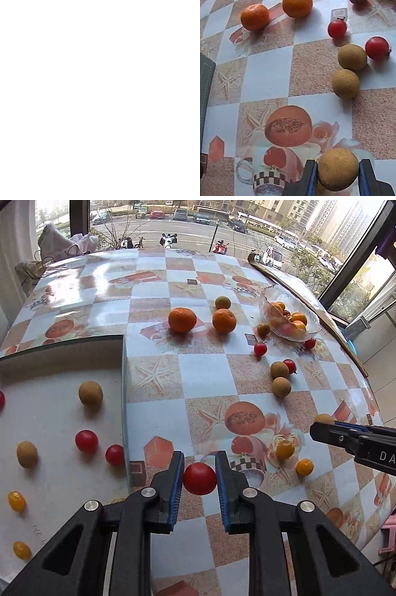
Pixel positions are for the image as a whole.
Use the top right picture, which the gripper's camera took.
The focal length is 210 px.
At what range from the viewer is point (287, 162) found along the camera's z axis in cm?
19.1

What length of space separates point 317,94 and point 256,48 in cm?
11.3

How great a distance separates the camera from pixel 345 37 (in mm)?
208

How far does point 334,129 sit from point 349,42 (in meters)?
0.092

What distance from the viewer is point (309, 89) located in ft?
0.677

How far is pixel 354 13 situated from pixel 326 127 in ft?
0.433

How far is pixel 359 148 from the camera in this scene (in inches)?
6.56

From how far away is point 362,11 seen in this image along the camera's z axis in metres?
0.211

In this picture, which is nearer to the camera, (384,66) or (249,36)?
(384,66)

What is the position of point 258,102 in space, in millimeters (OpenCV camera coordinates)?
(-45, 5, 230)

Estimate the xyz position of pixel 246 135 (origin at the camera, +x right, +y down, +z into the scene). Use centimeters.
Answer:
(-5.8, 4.1, 22.3)

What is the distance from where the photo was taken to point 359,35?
0.202m

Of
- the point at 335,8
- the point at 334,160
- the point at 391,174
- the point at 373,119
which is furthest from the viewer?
the point at 335,8

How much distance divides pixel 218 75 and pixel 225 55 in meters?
0.031

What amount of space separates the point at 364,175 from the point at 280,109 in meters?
0.132

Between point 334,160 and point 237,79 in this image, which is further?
point 237,79

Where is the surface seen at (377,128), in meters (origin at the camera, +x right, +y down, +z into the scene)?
(0.067, 0.026, 0.165)

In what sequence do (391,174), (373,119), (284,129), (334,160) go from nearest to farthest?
(334,160), (391,174), (373,119), (284,129)

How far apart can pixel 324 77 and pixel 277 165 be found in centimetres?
9.8

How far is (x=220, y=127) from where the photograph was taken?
0.245 metres

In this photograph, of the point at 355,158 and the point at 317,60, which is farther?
the point at 317,60

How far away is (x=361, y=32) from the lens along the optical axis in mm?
203

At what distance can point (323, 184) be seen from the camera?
0.366ft
